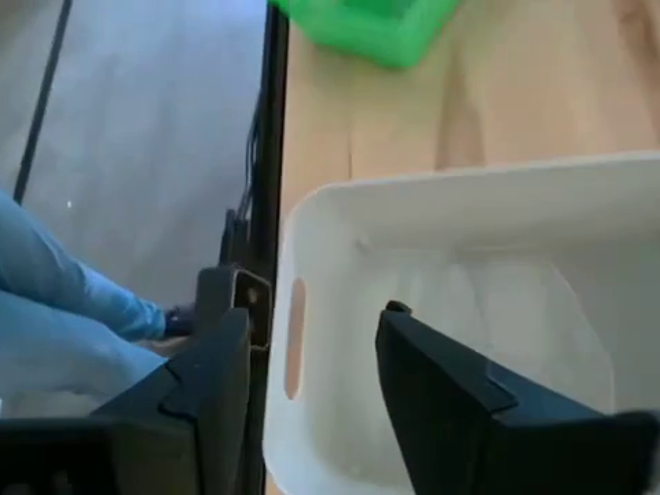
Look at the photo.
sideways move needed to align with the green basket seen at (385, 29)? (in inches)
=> 2.3 inches right
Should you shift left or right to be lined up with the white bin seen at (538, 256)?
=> right
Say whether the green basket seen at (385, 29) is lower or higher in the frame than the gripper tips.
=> higher
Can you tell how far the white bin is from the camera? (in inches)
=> approx. 9.6 inches
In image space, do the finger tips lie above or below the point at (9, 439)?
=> above
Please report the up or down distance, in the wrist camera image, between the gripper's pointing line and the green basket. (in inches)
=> 3.4 inches up
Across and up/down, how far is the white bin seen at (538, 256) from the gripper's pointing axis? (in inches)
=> 5.3 inches right; 1.3 inches down
